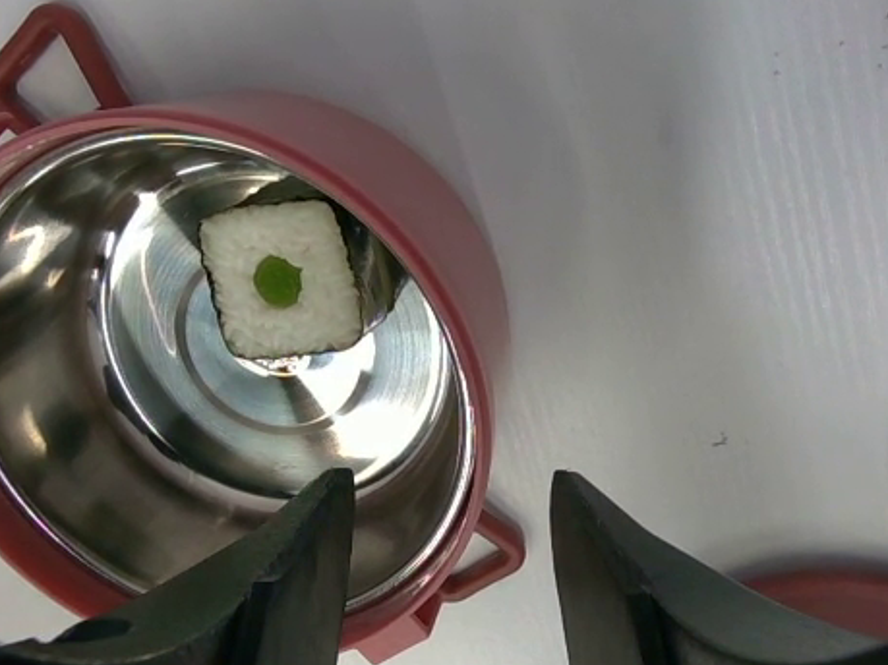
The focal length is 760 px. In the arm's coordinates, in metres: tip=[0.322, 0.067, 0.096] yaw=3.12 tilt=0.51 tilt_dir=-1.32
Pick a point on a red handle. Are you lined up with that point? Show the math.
Red handle: at (53, 22)
Spot straight below the gripper: (466, 435)
Error right in the image ~ -0.120 m
Error up in the image ~ 0.091 m
Image right, in the arm's axes = (cos(yaw), sin(yaw)) = (cos(3.12), sin(3.12)) = (-1.000, 0.022)
Image up, in the arm's axes = (-sin(yaw), cos(yaw)) = (-0.022, -1.000)
Move = error right * image right + error up * image up = -0.120 * (-1.000, 0.022) + 0.091 * (-0.022, -1.000) = (0.118, -0.094) m
New position = tip + move = (0.322, 0.067) + (0.118, -0.094) = (0.440, -0.027) m
Distance to move = sqrt(0.118**2 + (-0.094)**2) = 0.151 m
Lined up (within 0.02 m)? 0.151 >= 0.02, so no
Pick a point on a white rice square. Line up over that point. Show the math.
White rice square: at (298, 231)
Spot straight below the gripper: (466, 435)
Error right in the image ~ -0.049 m
Error up in the image ~ 0.039 m
Image right, in the arm's axes = (cos(yaw), sin(yaw)) = (cos(3.12), sin(3.12)) = (-1.000, 0.022)
Image up, in the arm's axes = (-sin(yaw), cos(yaw)) = (-0.022, -1.000)
Move = error right * image right + error up * image up = -0.049 * (-1.000, 0.022) + 0.039 * (-0.022, -1.000) = (0.048, -0.040) m
New position = tip + move = (0.322, 0.067) + (0.048, -0.040) = (0.370, 0.027) m
Distance to move = sqrt(0.048**2 + (-0.040)**2) = 0.062 m
Lined up before the move (within 0.02 m)? 0.062 >= 0.02, so no
